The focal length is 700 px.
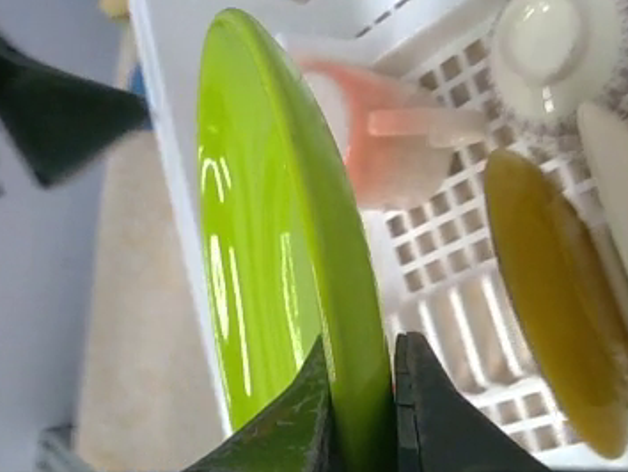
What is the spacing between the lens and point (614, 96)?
332mm

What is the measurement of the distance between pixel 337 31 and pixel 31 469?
2.269 ft

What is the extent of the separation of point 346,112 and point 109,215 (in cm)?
46.9

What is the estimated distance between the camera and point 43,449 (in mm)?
906

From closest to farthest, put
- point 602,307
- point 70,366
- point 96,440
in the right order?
point 602,307 → point 96,440 → point 70,366

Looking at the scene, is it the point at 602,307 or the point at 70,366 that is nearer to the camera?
the point at 602,307

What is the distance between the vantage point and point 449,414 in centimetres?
9.4

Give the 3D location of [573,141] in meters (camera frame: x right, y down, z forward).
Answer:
(0.138, -0.050, 0.355)

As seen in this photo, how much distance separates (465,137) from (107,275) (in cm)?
50.7

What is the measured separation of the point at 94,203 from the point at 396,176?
21.17 inches

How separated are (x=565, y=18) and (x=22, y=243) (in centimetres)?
67.5

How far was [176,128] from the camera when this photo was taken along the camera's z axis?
1.441ft

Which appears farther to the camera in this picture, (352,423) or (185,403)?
(185,403)

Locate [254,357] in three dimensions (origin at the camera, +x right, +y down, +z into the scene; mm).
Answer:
(-17, 35, 205)

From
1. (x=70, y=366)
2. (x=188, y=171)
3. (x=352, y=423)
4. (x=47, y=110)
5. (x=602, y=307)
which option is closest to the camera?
(x=352, y=423)

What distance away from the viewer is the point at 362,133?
39.1cm

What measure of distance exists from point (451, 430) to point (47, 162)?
0.300 meters

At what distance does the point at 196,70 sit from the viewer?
0.462 m

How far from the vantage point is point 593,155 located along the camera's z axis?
0.240 m

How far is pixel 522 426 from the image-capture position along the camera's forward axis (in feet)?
1.350

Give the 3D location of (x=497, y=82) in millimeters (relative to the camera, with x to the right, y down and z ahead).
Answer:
(100, -84, 371)

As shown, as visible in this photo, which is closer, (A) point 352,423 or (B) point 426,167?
(A) point 352,423

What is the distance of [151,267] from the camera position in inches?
28.72
